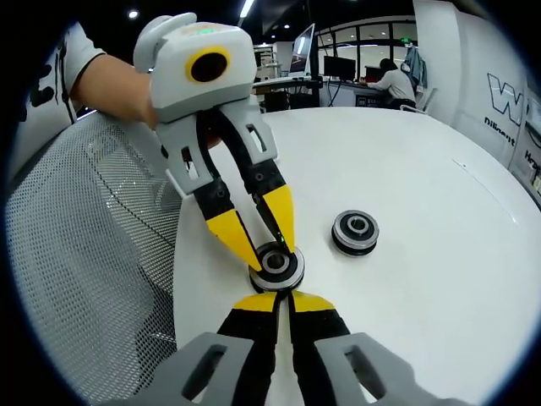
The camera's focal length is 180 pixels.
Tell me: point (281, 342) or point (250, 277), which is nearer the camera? point (281, 342)
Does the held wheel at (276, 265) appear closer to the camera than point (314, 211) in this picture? yes
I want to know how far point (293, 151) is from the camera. 11.8 inches
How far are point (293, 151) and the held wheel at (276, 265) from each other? 8.8 inches
